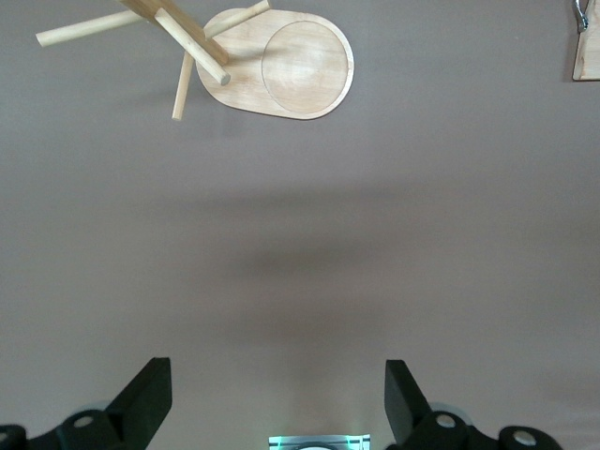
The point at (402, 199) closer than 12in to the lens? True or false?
False.
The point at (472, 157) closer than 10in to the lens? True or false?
False.
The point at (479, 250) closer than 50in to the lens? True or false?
True.
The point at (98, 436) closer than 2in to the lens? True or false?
False.
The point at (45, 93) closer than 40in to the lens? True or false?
True.
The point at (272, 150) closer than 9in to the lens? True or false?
False.
